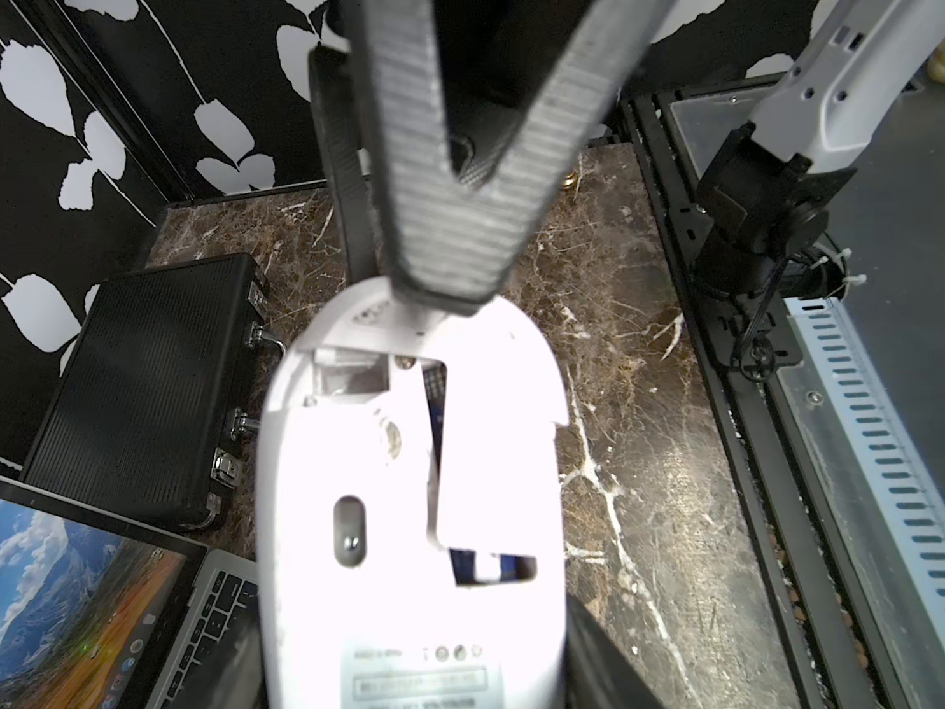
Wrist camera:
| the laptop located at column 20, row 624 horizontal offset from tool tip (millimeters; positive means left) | 275 |
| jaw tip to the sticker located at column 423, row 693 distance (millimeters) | 22 |
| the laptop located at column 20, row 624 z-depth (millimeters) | 299 |
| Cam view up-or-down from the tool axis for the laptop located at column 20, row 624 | down |
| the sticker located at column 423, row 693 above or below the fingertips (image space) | below |
